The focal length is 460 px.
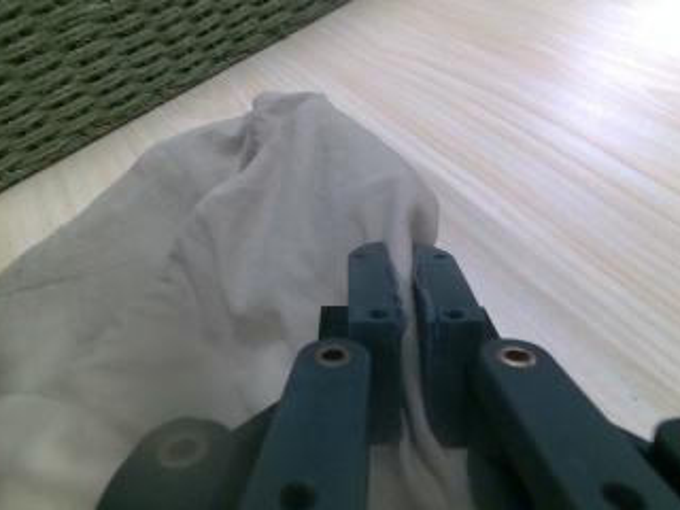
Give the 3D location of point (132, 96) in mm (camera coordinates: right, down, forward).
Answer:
(-141, -108, 319)

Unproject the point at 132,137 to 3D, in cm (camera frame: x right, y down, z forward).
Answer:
(-13.8, -7.9, 31.2)

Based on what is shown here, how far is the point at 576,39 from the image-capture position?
10.51 inches

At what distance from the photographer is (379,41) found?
1.032ft

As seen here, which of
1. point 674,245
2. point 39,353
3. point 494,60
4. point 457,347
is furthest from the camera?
point 494,60

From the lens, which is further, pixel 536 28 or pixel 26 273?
pixel 536 28

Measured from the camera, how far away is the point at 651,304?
163 mm

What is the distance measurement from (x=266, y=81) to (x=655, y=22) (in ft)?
0.789

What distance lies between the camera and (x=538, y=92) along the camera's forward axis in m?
0.246

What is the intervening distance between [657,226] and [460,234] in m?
0.078

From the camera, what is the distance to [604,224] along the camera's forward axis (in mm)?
187

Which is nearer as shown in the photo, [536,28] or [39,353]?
[39,353]

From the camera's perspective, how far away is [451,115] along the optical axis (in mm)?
250

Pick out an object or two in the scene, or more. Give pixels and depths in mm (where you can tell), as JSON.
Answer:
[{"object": "basket", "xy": [66, 75], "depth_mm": 291}, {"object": "garment", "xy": [226, 245]}]

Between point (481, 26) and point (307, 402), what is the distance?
0.307m

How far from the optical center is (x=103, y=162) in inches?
11.91

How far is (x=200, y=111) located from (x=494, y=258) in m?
0.221

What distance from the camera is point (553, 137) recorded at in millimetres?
223
